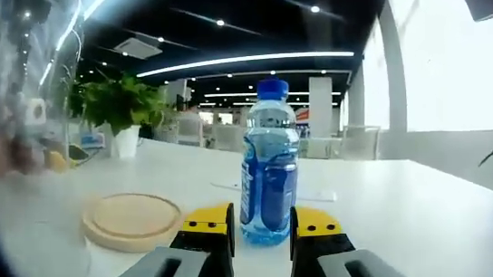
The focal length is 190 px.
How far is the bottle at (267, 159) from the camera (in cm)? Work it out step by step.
Actual size: about 6.2 cm
Edges: (243, 159), (297, 161)
Size in pixels = sqrt((297 - 243)^2 + (161 - 159)^2) = 54 px
Distance from the camera = focal length * actual size / size in pixels = 190 * 6.2 / 54 = 21.8 cm
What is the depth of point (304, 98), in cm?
532.7
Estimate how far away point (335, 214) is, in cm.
28.8
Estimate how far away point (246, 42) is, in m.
3.73
